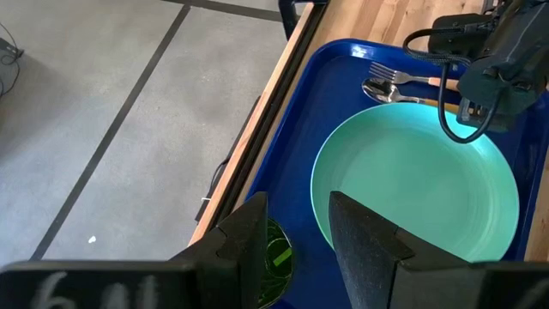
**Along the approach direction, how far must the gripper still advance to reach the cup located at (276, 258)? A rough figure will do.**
5 in

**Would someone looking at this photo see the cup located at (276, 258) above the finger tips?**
No

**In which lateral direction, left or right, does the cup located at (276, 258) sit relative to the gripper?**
Left

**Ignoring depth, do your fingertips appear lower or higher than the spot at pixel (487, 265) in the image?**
Higher

